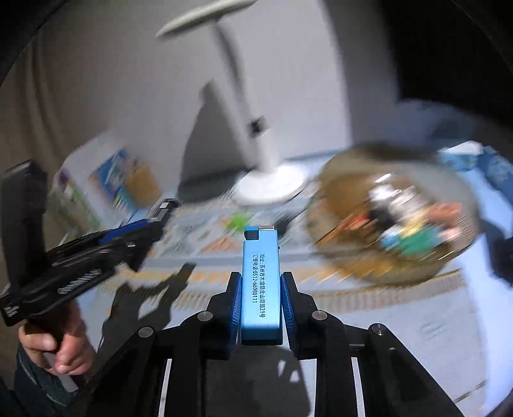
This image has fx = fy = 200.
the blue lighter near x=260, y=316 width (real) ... 2.2 cm
